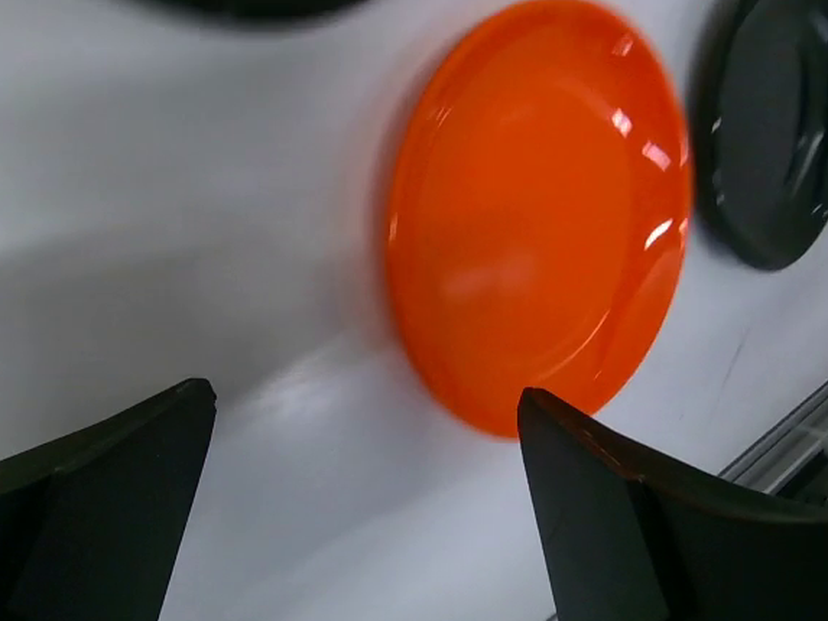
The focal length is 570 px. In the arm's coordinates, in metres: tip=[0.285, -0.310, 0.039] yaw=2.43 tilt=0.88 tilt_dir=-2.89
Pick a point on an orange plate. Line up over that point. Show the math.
Orange plate: pixel (544, 198)
Going straight down, the gripper lands at: (315, 374)
Gap right in the image ≈ 0.090 m
Gap up in the image ≈ 0.053 m
Image right, in the arm's axes = (cos(yaw), sin(yaw)) = (cos(2.43), sin(2.43)) = (-0.757, 0.653)
Image up, in the arm's axes = (-sin(yaw), cos(yaw)) = (-0.653, -0.757)
Move = gap right × image right + gap up × image up = 0.090 × (-0.757, 0.653) + 0.053 × (-0.653, -0.757) = (-0.103, 0.019) m
New position = tip + move = (0.285, -0.310) + (-0.103, 0.019) = (0.182, -0.291) m
Distance to move = √((-0.103)² + 0.019²) = 0.105 m
Already lined up (within 0.02 m)? 0.105 ≥ 0.02, so no
